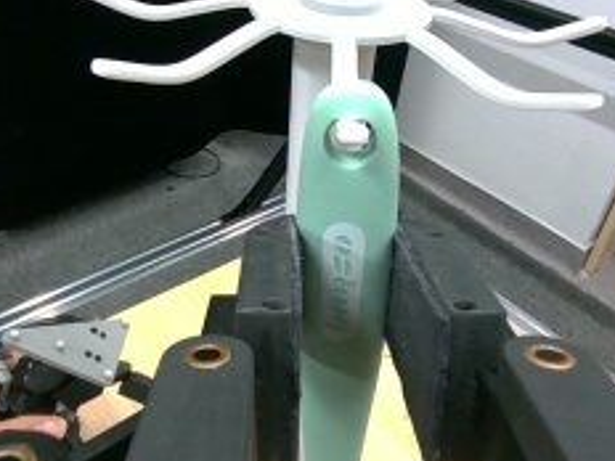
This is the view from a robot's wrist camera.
**Question:** Where along the depth axis is pixel column 547, row 290, counting from the camera, in metres?
**Answer:** Around 1.53 m.

**Question:** Which has the lower depth value, pixel column 531, row 210 or the green handle at column 343, row 268?
**Answer:** The green handle at column 343, row 268.

**Question:** Do you think pixel column 531, row 147 or pixel column 401, row 94 is closer to the camera?
**Answer:** Pixel column 531, row 147, it seems.

**Question:** I'd like to know which is nearer the camera: pixel column 189, row 184 or pixel column 290, row 361.
**Answer:** Pixel column 290, row 361 is nearer.

**Question:** Distance of pixel column 253, row 125 from the lens, in metres?
**Answer:** It's about 1.80 m away.

**Question:** What's the as-the-crow-flies distance from the green handle at column 343, row 268 to pixel column 401, row 94, in metres?
**Answer:** It's about 1.78 m.

**Question:** Roughly how far is pixel column 547, row 290 from pixel column 189, row 184 in the actual scene, in metres?
**Answer:** They're about 1.07 m apart.

